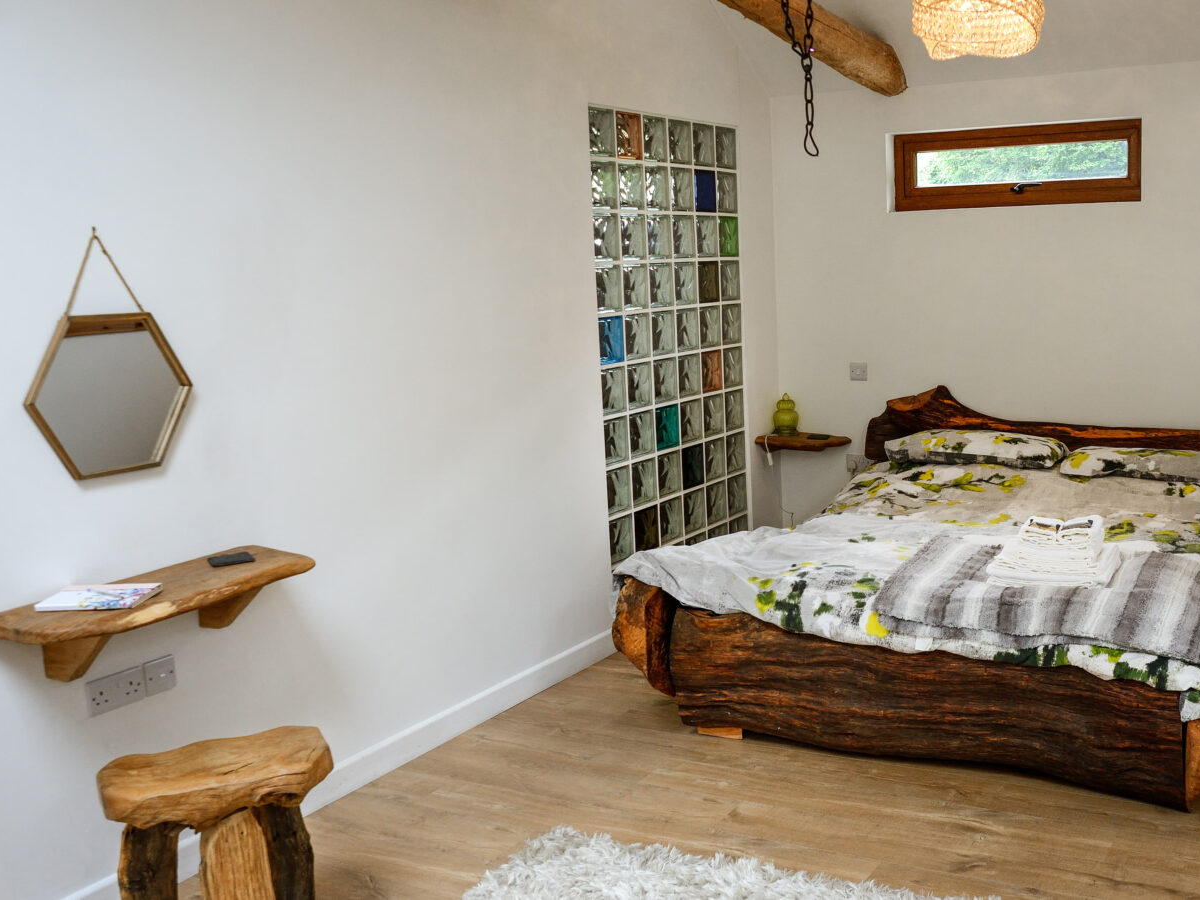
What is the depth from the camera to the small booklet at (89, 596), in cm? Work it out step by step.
Edges: (34, 608), (160, 584)
Actual size across the line of sight ~ 27.2 cm
Size in pixels = sqrt((160 - 34)**2 + (608 - 584)**2) = 128 px
Focal length ~ 1200 px
Distance = focal length * actual size / size in pixels = 1200 * 27.2 / 128 = 255.0 cm
